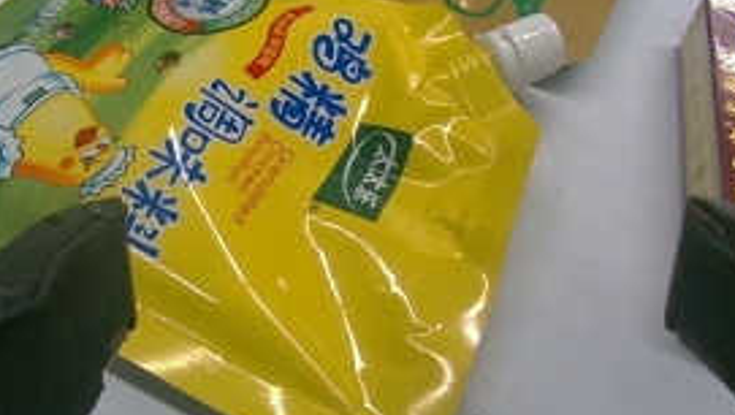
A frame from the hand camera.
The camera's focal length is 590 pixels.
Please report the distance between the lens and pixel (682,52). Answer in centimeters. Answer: 21 centimeters
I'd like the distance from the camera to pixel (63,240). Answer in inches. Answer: 3 inches
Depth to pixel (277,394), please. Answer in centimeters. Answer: 14 centimeters
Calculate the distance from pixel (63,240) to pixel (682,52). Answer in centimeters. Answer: 21 centimeters
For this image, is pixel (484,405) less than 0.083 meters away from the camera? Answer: No
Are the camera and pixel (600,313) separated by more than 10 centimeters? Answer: Yes
